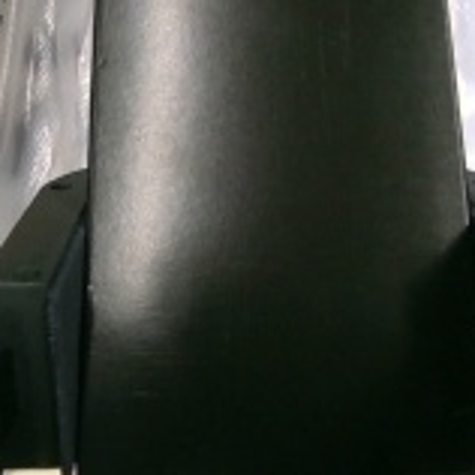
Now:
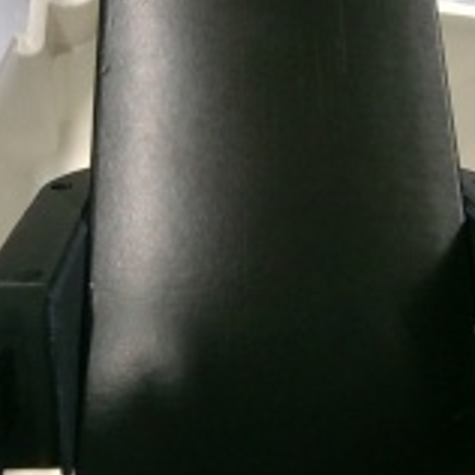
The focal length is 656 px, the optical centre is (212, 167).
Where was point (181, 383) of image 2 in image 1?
moved
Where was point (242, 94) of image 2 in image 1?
moved
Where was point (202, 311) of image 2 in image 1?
moved
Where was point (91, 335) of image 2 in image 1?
moved
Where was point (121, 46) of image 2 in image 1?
moved
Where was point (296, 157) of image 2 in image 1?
moved
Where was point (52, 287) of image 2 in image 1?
on the gripper
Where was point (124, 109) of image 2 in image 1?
moved
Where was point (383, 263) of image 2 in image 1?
on the gripper
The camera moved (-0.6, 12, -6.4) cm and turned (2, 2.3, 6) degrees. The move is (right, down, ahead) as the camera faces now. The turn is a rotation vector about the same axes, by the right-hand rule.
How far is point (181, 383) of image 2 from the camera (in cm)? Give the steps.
Same point in image 1: it moved, so can't triangulate
Depth ≈ 7.9 cm
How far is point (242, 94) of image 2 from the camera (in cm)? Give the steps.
Same point in image 1: it moved, so can't triangulate
Depth ≈ 8.9 cm
